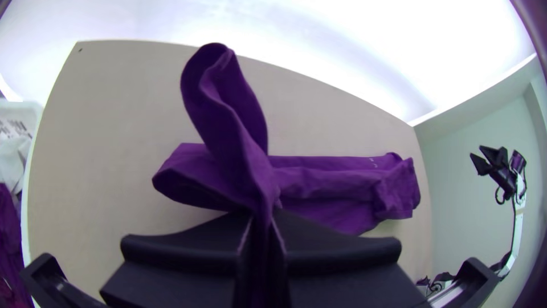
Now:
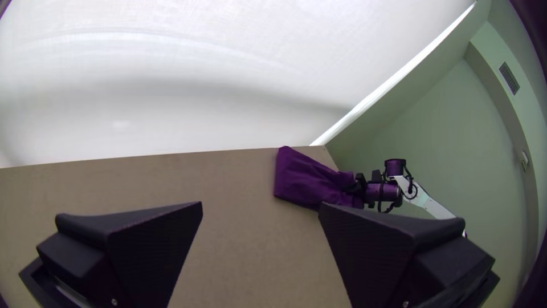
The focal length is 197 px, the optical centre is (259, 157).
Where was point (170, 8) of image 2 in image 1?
out of view
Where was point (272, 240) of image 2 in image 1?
hidden
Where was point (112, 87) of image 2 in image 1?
[321, 17]
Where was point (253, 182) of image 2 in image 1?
[382, 131]
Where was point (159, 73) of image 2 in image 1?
[356, 25]
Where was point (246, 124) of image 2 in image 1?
[373, 88]
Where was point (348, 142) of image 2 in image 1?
hidden
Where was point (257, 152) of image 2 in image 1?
[382, 112]
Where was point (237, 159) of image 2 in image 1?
[373, 111]
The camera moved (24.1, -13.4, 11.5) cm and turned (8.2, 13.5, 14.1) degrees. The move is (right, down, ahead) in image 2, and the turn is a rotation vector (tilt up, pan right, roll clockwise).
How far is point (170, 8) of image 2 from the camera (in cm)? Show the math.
Same point in image 1: out of view, so can't triangulate
Depth by eye ≈ 20.2 cm
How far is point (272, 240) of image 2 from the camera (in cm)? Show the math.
Same point in image 1: hidden, so can't triangulate
Depth by eye ≈ 42.0 cm
